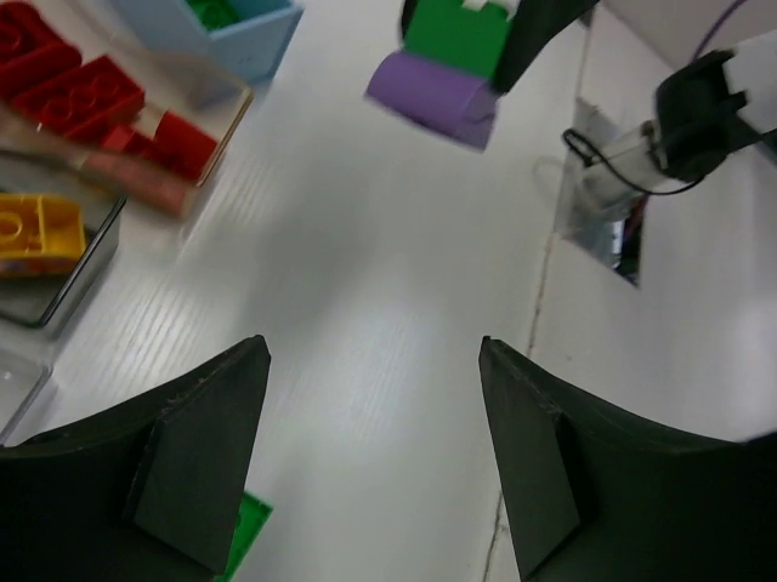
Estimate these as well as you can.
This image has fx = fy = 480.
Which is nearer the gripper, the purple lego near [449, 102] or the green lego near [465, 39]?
the purple lego
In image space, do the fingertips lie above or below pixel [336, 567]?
above
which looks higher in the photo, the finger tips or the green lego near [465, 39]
the green lego near [465, 39]
